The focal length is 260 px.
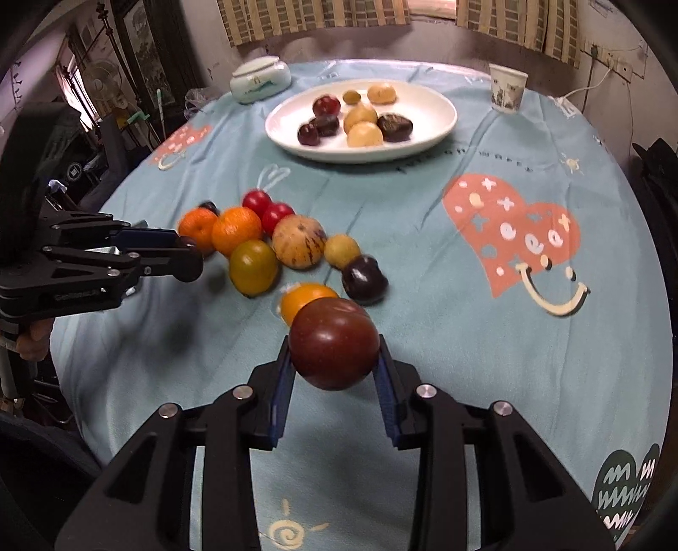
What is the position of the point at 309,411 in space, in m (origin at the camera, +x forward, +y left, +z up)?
(0.151, 0.017, -0.086)

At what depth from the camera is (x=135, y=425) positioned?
0.481 feet

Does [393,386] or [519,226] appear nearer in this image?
[393,386]

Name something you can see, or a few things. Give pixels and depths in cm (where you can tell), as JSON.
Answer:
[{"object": "reddish-brown plum", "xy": [334, 342], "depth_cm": 9.5}, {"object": "white plate", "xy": [441, 121]}, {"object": "desk", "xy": [445, 339], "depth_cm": 16.2}]

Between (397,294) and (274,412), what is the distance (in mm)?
133

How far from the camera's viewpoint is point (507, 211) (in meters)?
0.203

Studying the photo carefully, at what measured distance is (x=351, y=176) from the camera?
25.4 centimetres

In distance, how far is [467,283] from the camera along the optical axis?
179mm

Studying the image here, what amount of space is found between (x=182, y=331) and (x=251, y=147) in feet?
0.866

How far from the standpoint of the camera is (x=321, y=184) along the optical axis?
254mm

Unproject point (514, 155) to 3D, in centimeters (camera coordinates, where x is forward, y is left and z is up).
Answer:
(24.4, -22.3, 15.2)

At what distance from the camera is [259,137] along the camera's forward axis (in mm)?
334

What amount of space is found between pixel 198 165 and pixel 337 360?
375mm

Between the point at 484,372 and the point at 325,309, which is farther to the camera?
the point at 484,372

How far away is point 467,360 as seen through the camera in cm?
15.1

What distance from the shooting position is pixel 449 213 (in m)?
0.212

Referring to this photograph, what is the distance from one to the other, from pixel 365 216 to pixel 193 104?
1.323 metres

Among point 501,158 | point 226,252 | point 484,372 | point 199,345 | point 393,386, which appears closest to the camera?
point 393,386
